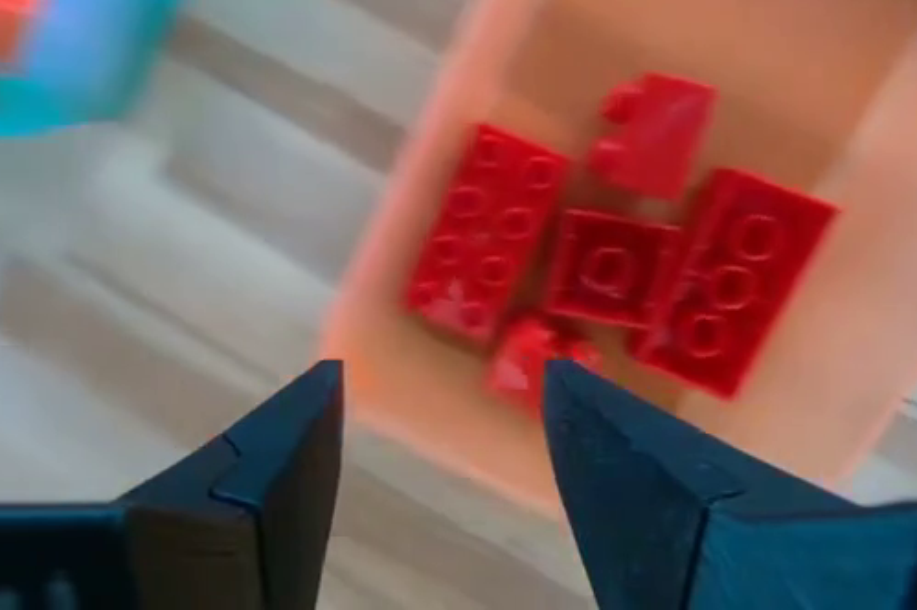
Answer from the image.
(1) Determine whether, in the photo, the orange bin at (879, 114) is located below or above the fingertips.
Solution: Above.
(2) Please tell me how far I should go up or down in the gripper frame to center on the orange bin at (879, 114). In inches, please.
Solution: 1.6 up
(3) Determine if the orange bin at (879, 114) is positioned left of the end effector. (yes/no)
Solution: No.
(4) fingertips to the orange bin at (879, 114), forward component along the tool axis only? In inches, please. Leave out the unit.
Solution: 3.5
